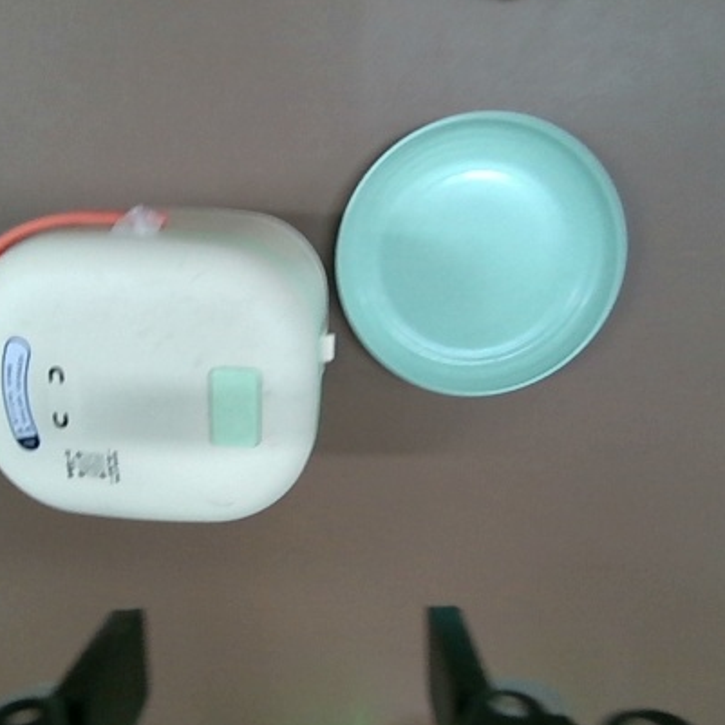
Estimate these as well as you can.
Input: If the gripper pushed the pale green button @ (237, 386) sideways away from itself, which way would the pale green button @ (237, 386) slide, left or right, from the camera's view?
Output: left
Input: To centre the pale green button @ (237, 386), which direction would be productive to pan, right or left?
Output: left
